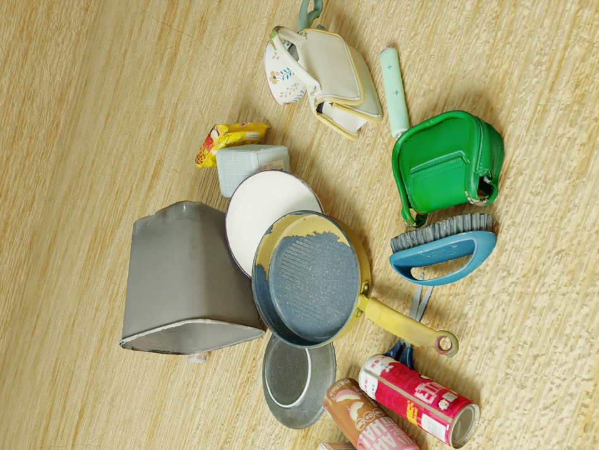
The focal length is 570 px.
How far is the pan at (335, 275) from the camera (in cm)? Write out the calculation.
Edges: (303, 211), (447, 356)
Real size across the view ~ 27.4 cm
Apparent size = sqrt((447 - 303)**2 + (356 - 211)**2) = 204 px
Depth = focal length * real size / apparent size = 570 * 27.4 / 204 = 76.6 cm
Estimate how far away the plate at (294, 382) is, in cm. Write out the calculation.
Edges: (298, 348), (298, 429)
Real size across the view ~ 12.5 cm
Apparent size = 429 - 348 = 81 px
Depth = focal length * real size / apparent size = 570 * 12.5 / 81 = 88.0 cm
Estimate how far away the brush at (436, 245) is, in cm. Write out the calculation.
Edges: (393, 268), (495, 235)
Real size across the view ~ 12.7 cm
Apparent size = sqrt((495 - 393)**2 + (268 - 235)**2) = 107 px
Depth = focal length * real size / apparent size = 570 * 12.7 / 107 = 67.7 cm
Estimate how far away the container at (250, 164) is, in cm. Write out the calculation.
Edges: (217, 170), (290, 170)
Real size across the view ~ 12.9 cm
Apparent size = 290 - 217 = 73 px
Depth = focal length * real size / apparent size = 570 * 12.9 / 73 = 100.7 cm
